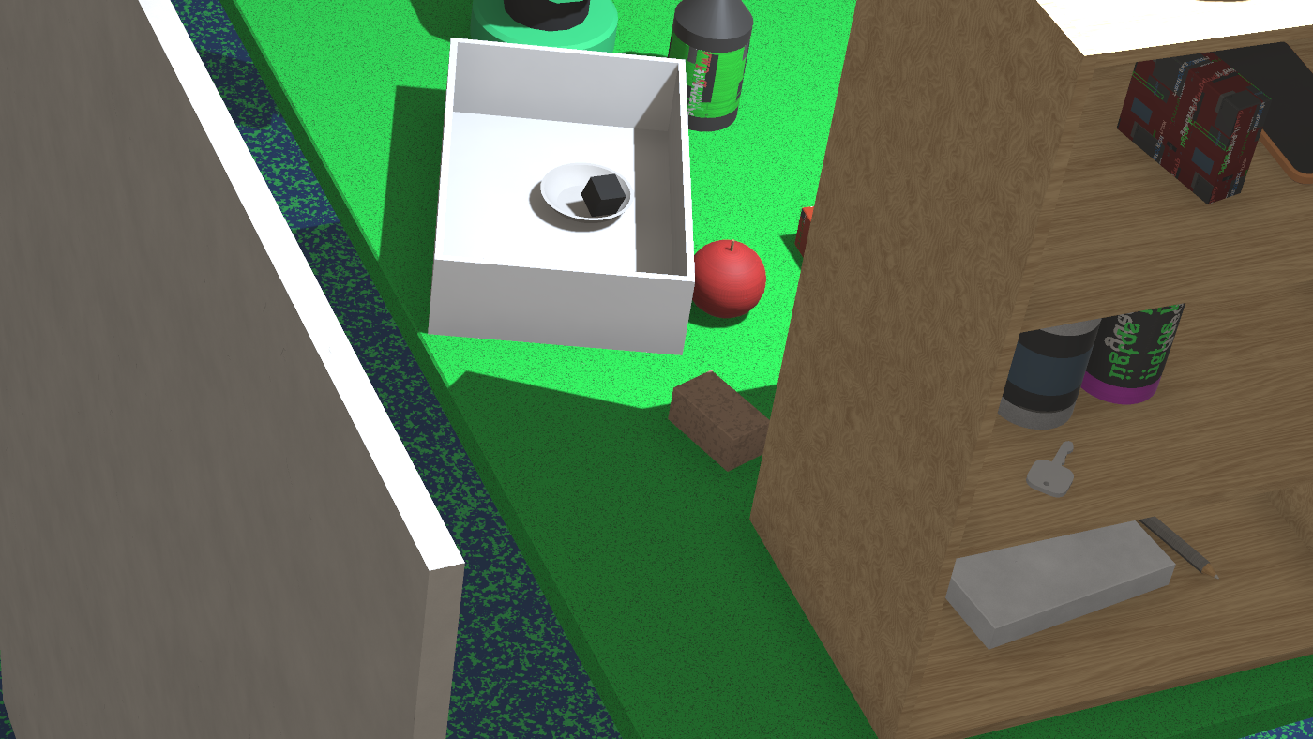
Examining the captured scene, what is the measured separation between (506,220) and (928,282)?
0.626 metres

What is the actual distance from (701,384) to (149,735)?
56.9 cm

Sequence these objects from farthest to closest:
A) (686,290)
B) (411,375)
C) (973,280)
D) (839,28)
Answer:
(411,375)
(839,28)
(686,290)
(973,280)

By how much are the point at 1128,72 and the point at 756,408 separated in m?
0.435

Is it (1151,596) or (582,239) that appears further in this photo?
(582,239)

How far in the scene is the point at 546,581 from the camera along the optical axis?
188.8 cm

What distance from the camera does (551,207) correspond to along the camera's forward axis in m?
2.167

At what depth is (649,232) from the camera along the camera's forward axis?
7.160 ft

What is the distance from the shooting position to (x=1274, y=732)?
124.10 inches

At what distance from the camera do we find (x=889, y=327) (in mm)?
1679

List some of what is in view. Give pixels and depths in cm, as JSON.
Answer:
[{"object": "bowl", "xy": [570, 188], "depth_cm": 220.7}, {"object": "box", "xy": [1196, 121], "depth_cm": 163.5}]

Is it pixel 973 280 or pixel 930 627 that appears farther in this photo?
pixel 930 627

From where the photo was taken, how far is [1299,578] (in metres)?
1.956

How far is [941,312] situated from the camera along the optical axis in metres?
1.611

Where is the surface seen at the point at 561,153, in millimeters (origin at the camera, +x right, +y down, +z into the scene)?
(-81, -184, 2250)

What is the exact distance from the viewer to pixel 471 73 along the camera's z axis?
2250 millimetres

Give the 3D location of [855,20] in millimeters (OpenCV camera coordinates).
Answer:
(125, -219, 1653)

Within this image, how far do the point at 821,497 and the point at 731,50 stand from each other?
0.566m
